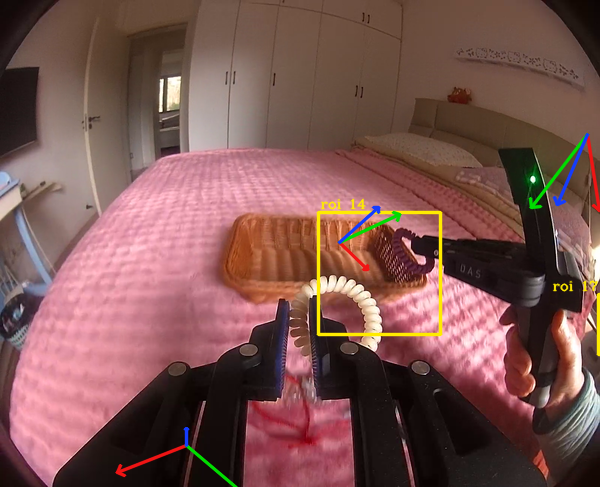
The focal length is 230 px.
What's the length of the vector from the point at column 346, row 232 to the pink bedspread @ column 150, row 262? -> ~14.6 in
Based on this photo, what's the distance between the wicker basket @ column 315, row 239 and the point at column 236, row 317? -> ~8.2 in
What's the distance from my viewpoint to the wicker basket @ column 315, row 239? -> ~16.8 in
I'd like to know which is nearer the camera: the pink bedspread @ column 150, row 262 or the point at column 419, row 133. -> the pink bedspread @ column 150, row 262
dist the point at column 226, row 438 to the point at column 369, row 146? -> ~65.3 in
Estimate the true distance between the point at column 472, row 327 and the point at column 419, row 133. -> ~71.2 in
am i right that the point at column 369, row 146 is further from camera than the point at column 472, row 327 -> yes
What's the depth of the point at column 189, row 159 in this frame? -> ~39.9 in
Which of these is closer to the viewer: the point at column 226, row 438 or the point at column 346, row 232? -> the point at column 226, row 438
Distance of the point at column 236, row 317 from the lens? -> ~11.3 in
